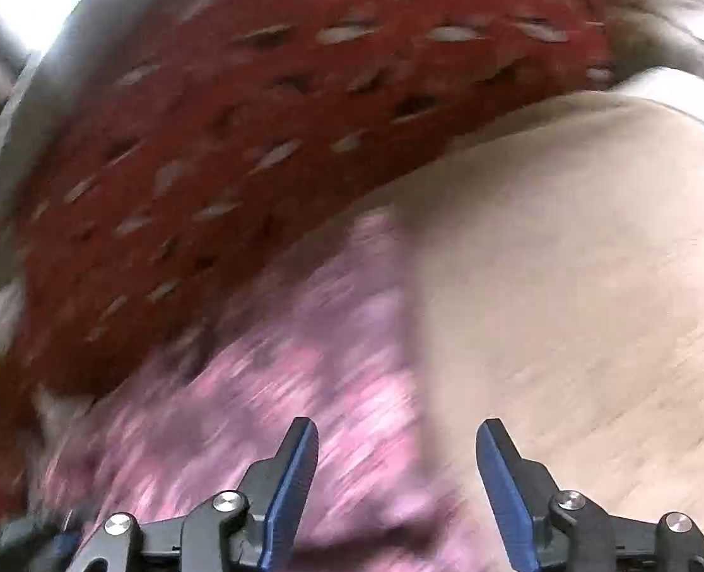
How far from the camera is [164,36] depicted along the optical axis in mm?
266

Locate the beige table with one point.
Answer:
(668, 304)

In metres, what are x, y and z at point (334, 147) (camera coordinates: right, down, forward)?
(-0.019, -0.135, 0.362)

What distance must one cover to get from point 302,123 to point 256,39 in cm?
9.5

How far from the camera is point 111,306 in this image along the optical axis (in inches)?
17.31

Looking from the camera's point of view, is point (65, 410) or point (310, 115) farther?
point (65, 410)

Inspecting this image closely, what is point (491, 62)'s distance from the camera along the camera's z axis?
312 millimetres

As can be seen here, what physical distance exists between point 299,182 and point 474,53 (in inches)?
8.45

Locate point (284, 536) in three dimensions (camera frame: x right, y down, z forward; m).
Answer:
(-0.016, 0.053, 0.070)

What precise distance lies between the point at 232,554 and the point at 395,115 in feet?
1.195

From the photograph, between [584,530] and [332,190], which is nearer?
[584,530]

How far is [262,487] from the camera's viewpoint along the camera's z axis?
78mm

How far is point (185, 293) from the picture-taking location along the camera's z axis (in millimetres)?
447

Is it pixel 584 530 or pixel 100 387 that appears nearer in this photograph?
pixel 584 530

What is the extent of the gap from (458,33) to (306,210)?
23.6cm

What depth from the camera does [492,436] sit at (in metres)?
0.094

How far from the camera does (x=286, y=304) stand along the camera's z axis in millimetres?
287

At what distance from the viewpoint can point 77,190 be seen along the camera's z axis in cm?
34.0
